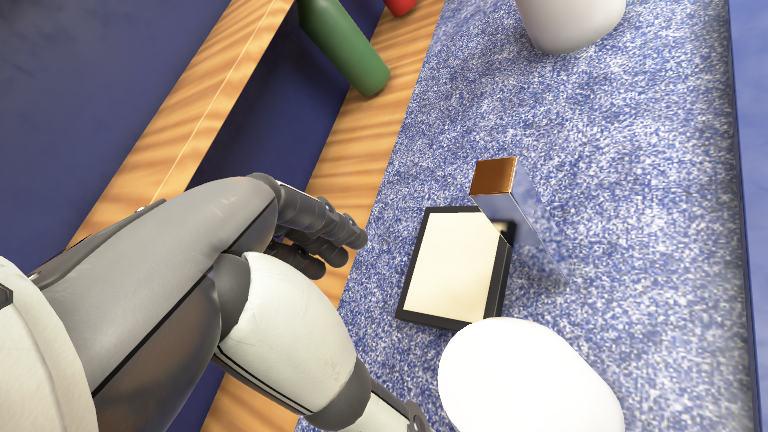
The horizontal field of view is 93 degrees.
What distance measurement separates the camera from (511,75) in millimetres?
709

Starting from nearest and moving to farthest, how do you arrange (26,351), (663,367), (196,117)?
(26,351), (663,367), (196,117)

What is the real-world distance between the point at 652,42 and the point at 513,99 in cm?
21.5

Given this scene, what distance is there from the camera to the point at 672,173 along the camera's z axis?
1.507 ft

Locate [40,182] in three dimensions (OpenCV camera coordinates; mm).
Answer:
(-550, -54, 582)

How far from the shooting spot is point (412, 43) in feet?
3.38

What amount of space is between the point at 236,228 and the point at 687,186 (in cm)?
54.2

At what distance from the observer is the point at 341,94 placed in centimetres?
109.5

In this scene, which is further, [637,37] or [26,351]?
[637,37]

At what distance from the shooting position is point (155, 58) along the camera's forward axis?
0.71m

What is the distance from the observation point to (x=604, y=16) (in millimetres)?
596

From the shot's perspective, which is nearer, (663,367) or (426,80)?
(663,367)

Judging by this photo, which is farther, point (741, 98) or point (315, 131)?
point (315, 131)

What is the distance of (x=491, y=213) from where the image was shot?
13.94 inches

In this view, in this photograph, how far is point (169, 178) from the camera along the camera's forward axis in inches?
18.57

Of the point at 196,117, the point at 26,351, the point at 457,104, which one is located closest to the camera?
the point at 26,351

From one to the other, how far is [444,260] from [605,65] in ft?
1.36

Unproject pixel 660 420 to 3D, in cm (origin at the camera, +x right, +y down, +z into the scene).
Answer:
(27.3, 20.2, 35.9)

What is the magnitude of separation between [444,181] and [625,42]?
1.202 feet

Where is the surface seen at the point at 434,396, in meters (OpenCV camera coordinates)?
(0.069, 0.247, 0.498)

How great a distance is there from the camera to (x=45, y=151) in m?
0.59

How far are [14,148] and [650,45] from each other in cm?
99.6

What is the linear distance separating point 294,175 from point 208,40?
0.35m
